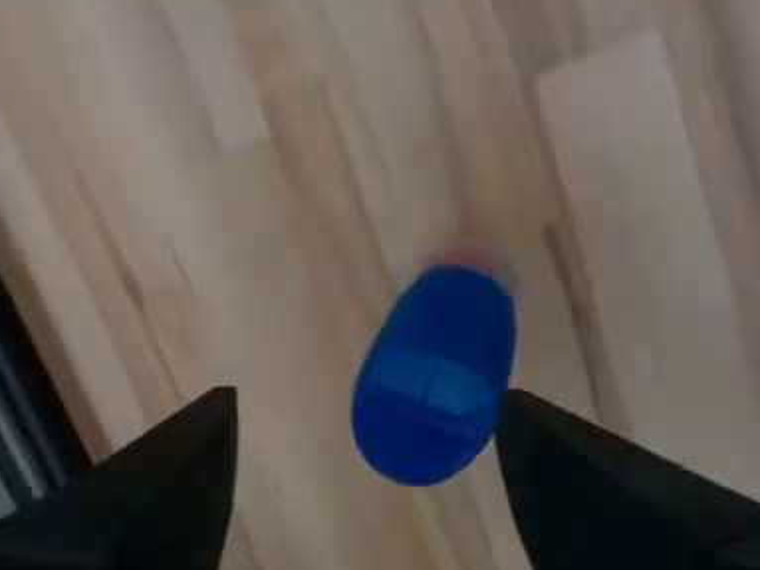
* **the bottle at (433, 374) horizontal side vs hand:** right
